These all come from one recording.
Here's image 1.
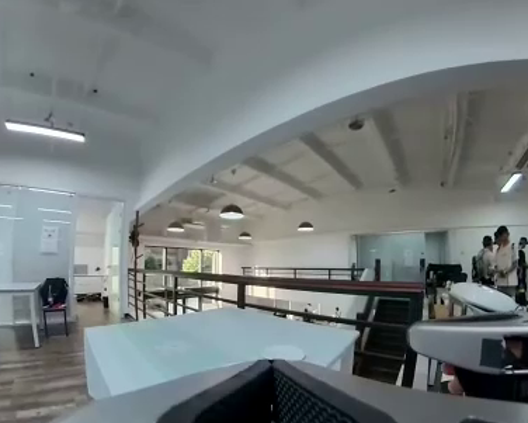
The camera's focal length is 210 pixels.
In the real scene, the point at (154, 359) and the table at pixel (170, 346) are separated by 122 mm, point to point.
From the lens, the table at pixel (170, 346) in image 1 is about 698 mm away.
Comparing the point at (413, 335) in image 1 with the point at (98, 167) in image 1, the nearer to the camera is the point at (413, 335) in image 1.
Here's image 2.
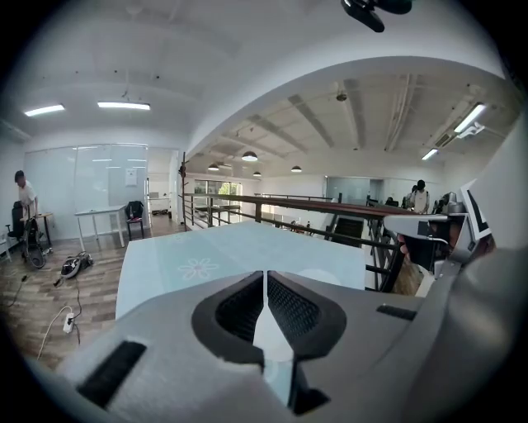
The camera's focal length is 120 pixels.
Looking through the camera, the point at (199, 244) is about 642 mm away.
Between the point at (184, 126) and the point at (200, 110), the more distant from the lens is the point at (184, 126).
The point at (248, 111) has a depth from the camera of 1385 mm.
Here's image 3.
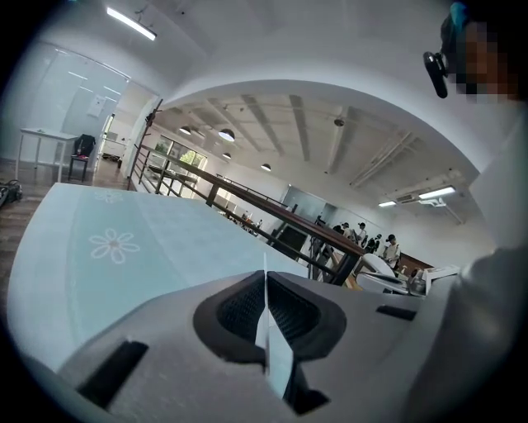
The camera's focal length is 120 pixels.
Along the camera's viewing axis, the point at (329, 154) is 4544 mm out.
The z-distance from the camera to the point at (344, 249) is 708 mm.
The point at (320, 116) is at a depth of 2934 mm.
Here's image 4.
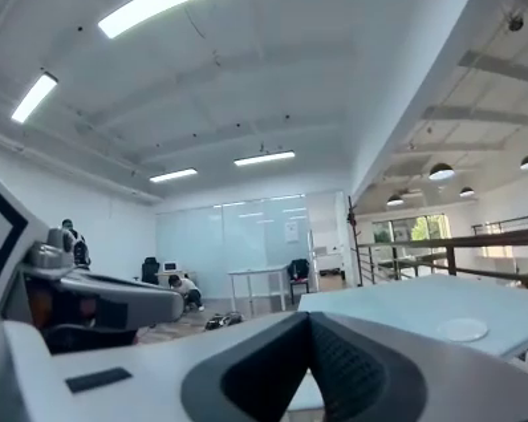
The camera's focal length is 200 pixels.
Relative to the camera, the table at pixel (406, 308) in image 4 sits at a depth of 661 mm.
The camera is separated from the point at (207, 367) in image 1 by 552 mm.
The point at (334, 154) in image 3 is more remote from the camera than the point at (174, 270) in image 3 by 3752 mm.
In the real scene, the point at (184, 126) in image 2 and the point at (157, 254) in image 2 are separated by 4373 mm, point to point.
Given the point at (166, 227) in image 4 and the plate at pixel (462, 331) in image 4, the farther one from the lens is the point at (166, 227) in image 4.
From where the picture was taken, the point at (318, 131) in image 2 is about 4160 mm away.
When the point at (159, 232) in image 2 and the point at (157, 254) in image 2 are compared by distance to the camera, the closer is the point at (157, 254) in image 2.
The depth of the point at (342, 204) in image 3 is 5601 mm.
